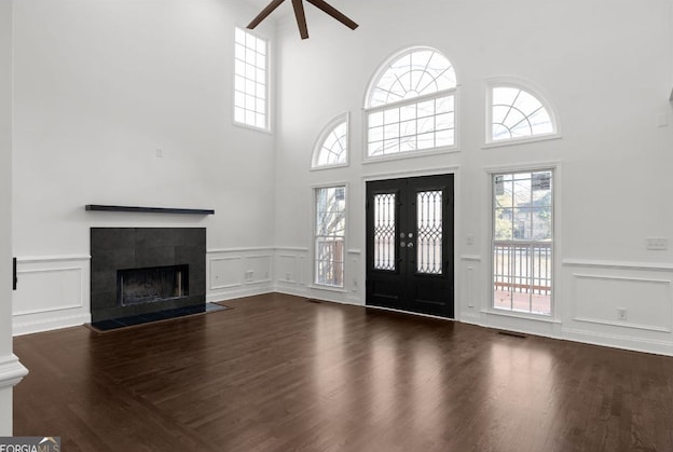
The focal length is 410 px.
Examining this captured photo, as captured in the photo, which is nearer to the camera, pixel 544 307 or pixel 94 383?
pixel 94 383

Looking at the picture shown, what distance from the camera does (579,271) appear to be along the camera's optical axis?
463 cm

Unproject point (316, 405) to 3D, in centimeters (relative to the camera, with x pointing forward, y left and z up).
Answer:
(294, 14, -129)

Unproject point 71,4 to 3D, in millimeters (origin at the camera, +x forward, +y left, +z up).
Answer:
(5250, 3386, 2826)

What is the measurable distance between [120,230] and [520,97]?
556 centimetres

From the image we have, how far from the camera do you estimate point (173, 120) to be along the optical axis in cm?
628

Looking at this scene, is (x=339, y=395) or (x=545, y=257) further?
(x=545, y=257)

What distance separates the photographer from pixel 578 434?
256cm

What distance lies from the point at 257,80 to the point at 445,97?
3.64 metres

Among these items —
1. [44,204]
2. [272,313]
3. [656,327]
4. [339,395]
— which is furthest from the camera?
[272,313]

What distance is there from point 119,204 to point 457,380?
4.86 metres

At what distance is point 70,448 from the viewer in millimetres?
2375

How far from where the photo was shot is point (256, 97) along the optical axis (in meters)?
7.61

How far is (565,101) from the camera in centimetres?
472

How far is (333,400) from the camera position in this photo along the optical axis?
3.01m

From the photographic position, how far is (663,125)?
13.7 feet

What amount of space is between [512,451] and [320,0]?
4.66 m

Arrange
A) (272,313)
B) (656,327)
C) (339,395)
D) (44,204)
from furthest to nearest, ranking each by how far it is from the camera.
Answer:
(272,313) > (44,204) > (656,327) > (339,395)

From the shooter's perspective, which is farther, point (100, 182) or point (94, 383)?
point (100, 182)

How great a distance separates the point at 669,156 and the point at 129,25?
682 cm

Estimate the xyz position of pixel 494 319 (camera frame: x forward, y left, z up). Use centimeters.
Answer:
(521, -201, -119)

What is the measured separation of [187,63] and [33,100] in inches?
89.3

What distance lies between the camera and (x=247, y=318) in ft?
18.3
